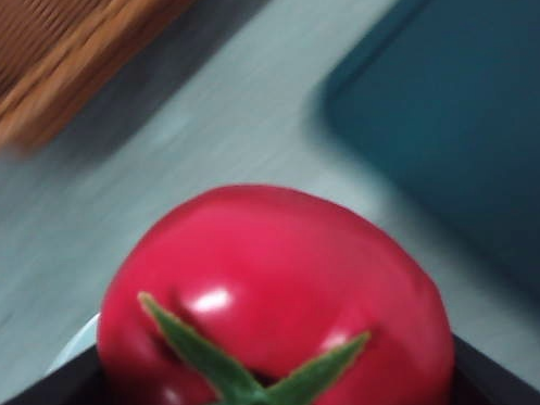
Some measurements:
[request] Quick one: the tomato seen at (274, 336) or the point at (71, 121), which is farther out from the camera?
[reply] the point at (71, 121)
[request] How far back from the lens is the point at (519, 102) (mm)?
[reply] 250 mm
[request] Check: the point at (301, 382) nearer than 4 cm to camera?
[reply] no
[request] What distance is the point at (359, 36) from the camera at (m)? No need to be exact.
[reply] 0.27 m
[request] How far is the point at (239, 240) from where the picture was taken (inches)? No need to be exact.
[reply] 3 in
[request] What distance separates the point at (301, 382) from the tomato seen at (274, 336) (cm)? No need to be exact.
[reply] 1 cm
